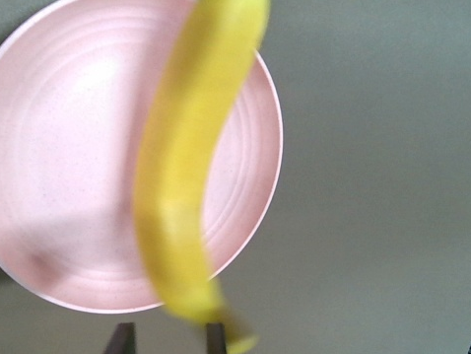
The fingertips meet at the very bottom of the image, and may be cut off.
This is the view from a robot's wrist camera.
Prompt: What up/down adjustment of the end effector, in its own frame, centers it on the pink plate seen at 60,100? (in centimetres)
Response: 11 centimetres up

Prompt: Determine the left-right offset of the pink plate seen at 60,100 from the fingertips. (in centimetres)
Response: 6 centimetres to the left

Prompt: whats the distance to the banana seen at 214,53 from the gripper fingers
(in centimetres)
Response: 13 centimetres

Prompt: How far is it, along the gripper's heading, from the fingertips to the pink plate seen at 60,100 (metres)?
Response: 0.06 metres

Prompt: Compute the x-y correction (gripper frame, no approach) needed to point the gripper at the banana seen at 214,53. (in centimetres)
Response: 2 centimetres to the right / 12 centimetres up

